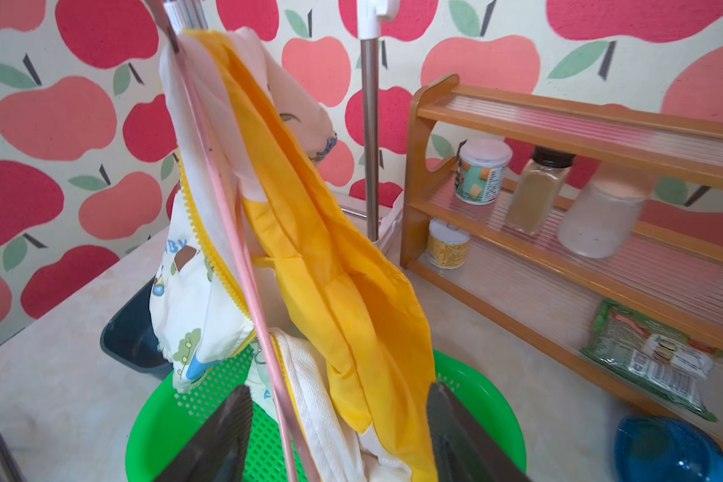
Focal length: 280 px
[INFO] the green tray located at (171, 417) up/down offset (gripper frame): 24.6 centimeters down
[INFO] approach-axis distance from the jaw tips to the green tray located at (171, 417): 15.2 centimeters
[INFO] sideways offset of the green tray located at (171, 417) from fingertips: 20.3 centimeters left
